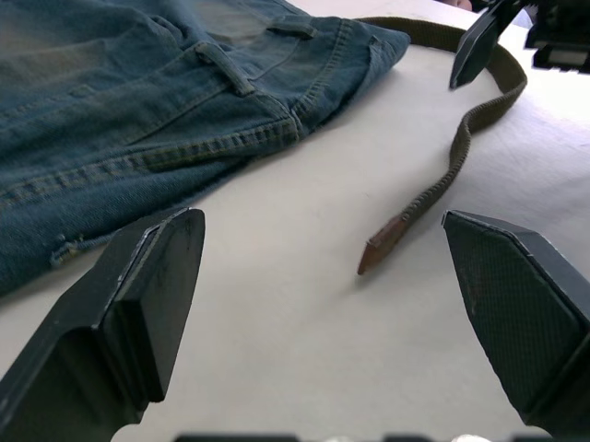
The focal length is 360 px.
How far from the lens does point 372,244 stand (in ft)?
0.628

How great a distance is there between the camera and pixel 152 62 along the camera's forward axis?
1.069 feet

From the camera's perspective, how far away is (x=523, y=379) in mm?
66

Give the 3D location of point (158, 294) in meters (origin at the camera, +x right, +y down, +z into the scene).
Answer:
(-0.024, 0.013, 0.065)

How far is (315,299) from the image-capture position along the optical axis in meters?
0.183

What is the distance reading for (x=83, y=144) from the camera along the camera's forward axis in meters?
0.237

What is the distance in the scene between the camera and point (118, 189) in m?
0.212

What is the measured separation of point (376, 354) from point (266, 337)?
0.051 meters

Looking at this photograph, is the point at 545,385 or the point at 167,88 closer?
the point at 545,385

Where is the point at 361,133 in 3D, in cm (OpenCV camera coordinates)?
(5.9, -7.3, 30.7)

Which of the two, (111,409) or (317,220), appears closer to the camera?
(111,409)

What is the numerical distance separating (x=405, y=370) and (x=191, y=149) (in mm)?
181

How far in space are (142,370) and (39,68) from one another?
0.331 m

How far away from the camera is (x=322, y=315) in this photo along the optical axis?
0.177 metres

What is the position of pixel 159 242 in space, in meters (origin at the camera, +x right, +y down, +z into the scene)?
(-0.026, 0.004, 0.070)

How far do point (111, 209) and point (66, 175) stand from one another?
34 millimetres

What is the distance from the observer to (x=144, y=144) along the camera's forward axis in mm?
252

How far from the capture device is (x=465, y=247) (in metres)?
0.088

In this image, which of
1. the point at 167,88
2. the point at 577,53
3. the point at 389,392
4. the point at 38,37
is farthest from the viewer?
the point at 38,37

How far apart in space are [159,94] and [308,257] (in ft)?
0.534

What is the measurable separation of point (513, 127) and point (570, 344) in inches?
13.82

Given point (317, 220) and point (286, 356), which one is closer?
point (286, 356)

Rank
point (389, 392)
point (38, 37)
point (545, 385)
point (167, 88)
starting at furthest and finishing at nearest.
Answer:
1. point (38, 37)
2. point (167, 88)
3. point (389, 392)
4. point (545, 385)
